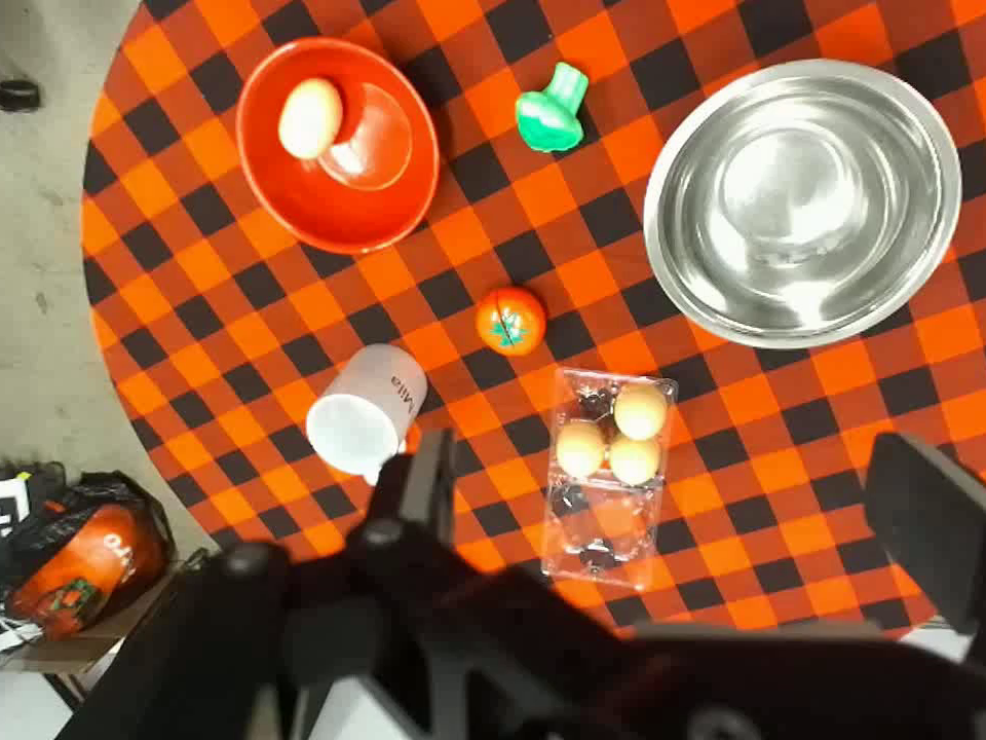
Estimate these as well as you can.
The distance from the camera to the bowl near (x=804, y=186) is 56.3 centimeters.
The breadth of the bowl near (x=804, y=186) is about 19.9 centimeters.
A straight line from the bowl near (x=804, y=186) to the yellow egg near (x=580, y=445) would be 27.3 centimeters long.
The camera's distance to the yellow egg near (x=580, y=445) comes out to 65.3 centimeters.
